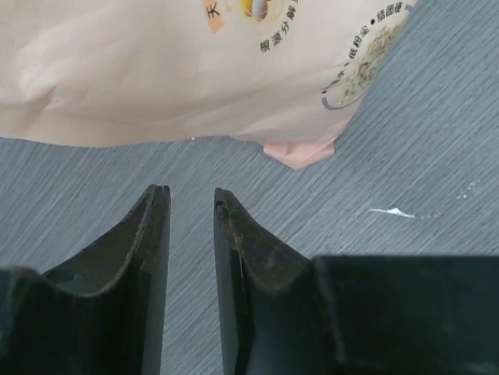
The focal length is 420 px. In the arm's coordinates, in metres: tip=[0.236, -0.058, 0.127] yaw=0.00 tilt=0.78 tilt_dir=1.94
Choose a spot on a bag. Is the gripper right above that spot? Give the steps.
Bag: at (85, 14)
Spot straight below the gripper: (256, 145)
Error right in the picture ≈ -0.008 m
Error up in the picture ≈ 0.055 m
Picture right, in the arm's axes = (cos(yaw), sin(yaw)) = (cos(0.00), sin(0.00)) = (1.000, 0.000)
Picture up, in the arm's axes = (-sin(yaw), cos(yaw)) = (0.000, 1.000)
Move = error right × picture right + error up × picture up = -0.008 × (1.000, 0.000) + 0.055 × (0.000, 1.000) = (-0.008, 0.055) m
New position = tip + move = (0.236, -0.058) + (-0.008, 0.055) = (0.228, -0.003) m
Length of the move = √((-0.008)² + 0.055²) = 0.056 m
Lined up (within 0.02 m)? 0.056 ≥ 0.02, so no
